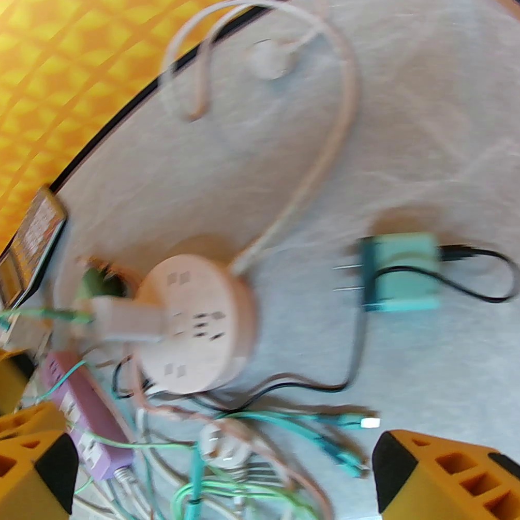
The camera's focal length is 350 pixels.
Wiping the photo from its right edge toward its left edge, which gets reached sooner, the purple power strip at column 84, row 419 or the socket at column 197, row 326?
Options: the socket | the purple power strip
the socket
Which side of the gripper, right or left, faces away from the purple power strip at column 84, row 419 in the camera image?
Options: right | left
right
